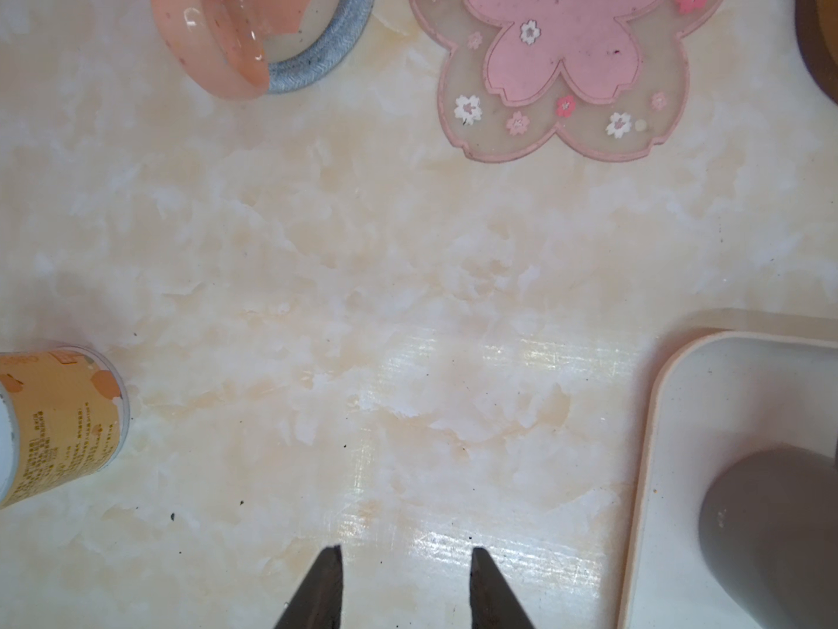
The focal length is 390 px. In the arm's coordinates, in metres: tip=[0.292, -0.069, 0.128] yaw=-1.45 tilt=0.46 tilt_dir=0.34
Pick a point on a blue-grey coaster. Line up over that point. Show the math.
Blue-grey coaster: at (331, 59)
Where the gripper would land: (429, 438)
Error right in the image ≈ -0.051 m
Error up in the image ≈ 0.188 m
Image right, in the arm's axes = (cos(yaw), sin(yaw)) = (cos(-1.45), sin(-1.45)) = (0.121, -0.993)
Image up, in the arm's axes = (-sin(yaw), cos(yaw)) = (0.993, 0.121)
Move = error right * image right + error up * image up = -0.051 * (0.121, -0.993) + 0.188 * (0.993, 0.121) = (0.181, 0.073) m
New position = tip + move = (0.292, -0.069) + (0.181, 0.073) = (0.473, 0.004) m
Length of the move = sqrt(0.181^2 + 0.073^2) = 0.195 m
Lined up to begin with (within 0.02 m)? 0.195 >= 0.02, so no
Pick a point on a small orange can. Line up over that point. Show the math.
Small orange can: at (3, 432)
Where the gripper would land: (429, 438)
Error right in the image ≈ -0.186 m
Error up in the image ≈ 0.013 m
Image right, in the arm's axes = (cos(yaw), sin(yaw)) = (cos(-1.45), sin(-1.45)) = (0.121, -0.993)
Image up, in the arm's axes = (-sin(yaw), cos(yaw)) = (0.993, 0.121)
Move = error right * image right + error up * image up = -0.186 * (0.121, -0.993) + 0.013 * (0.993, 0.121) = (-0.010, 0.186) m
New position = tip + move = (0.292, -0.069) + (-0.010, 0.186) = (0.282, 0.117) m
Length of the move = sqrt((-0.010)^2 + 0.186^2) = 0.186 m
Lined up to begin with (within 0.02 m)? 0.186 >= 0.02, so no
